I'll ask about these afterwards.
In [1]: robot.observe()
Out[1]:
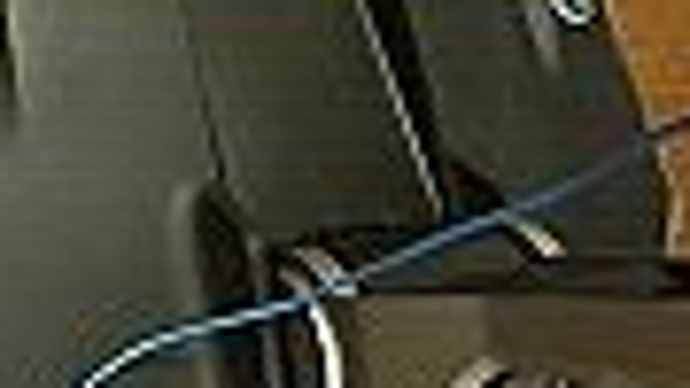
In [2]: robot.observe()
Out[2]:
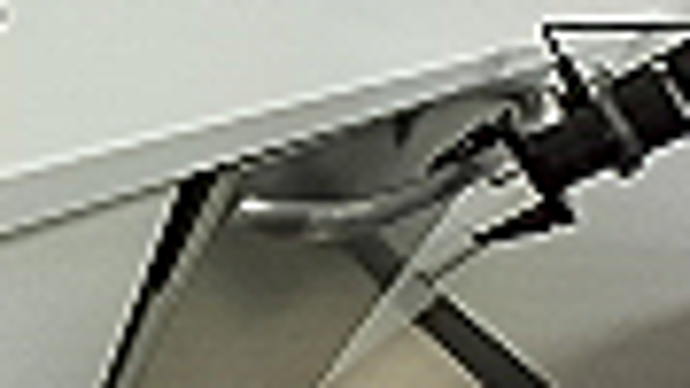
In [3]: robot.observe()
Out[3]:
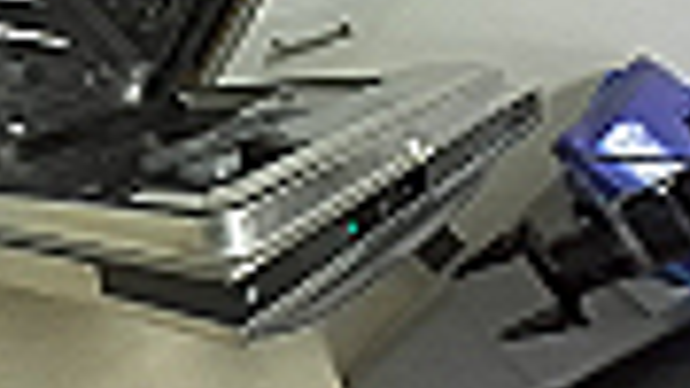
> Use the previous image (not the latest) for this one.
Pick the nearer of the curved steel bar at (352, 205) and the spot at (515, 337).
curved steel bar at (352, 205)
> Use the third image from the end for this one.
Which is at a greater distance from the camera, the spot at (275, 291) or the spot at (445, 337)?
spot at (275, 291)
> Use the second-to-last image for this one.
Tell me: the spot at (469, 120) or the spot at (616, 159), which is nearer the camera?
spot at (616, 159)
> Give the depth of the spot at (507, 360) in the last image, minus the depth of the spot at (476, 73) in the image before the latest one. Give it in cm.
56.3
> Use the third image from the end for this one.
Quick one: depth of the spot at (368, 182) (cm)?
55.8
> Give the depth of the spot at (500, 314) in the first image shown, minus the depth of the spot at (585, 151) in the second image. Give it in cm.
-33.9
